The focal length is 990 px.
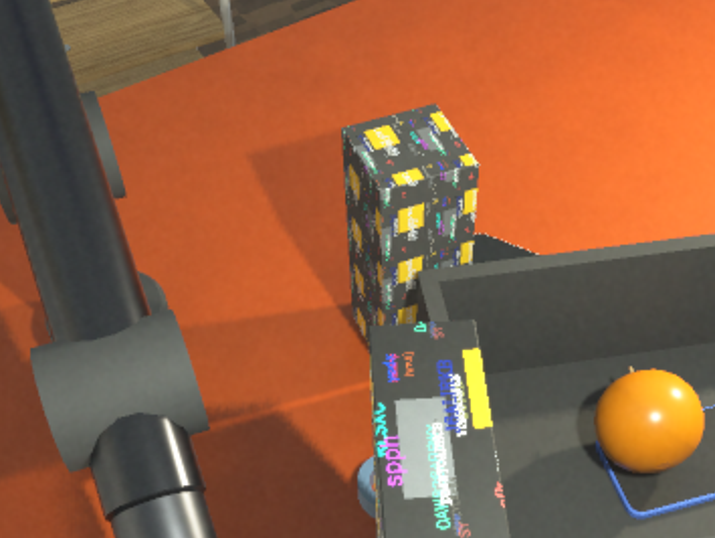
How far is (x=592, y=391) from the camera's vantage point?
0.791m

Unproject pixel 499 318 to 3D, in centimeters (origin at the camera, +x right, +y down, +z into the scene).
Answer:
(11.0, 3.8, 76.0)

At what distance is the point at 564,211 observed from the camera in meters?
0.946

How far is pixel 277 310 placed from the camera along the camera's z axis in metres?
0.869

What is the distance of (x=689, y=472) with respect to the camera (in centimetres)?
72.4

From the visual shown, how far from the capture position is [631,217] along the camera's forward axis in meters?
0.937

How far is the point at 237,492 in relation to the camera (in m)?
0.740

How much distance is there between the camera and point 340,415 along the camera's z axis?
78.7 cm

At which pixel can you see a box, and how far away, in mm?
(404,209), 692 mm

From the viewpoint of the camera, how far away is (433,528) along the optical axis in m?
0.396
